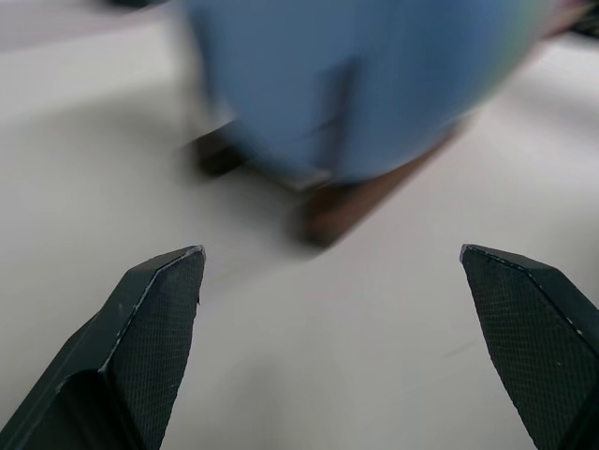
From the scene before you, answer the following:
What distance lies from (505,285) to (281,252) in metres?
0.127

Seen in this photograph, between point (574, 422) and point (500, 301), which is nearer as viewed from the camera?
point (574, 422)

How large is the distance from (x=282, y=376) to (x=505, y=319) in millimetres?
81

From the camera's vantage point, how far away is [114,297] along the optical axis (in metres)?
0.068

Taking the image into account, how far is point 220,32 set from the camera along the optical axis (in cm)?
18.3

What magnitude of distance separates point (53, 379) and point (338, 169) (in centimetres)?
15.3

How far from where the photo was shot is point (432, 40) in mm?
130

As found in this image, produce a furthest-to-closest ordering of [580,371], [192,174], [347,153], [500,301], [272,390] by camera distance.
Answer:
[192,174]
[347,153]
[272,390]
[500,301]
[580,371]

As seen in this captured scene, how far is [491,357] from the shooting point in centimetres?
8.9

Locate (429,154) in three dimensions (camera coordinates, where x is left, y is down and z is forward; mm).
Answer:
(-94, -52, 269)

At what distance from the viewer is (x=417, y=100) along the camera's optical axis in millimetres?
147

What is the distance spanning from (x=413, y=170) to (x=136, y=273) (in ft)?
0.714

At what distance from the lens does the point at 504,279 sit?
0.083 m

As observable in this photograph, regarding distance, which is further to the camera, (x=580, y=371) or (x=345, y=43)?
(x=345, y=43)

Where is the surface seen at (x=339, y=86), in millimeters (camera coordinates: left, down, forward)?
(-17, -58, 155)

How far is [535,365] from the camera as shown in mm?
71

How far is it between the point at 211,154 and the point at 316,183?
2.75 inches

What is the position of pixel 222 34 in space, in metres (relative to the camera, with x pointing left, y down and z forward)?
(0.038, -0.095, 0.183)

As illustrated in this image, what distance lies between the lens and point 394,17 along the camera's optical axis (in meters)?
0.128

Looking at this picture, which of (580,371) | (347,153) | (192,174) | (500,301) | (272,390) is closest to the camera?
(580,371)

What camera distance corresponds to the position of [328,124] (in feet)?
0.560

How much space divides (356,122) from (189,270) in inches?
4.10

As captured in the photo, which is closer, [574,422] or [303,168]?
[574,422]
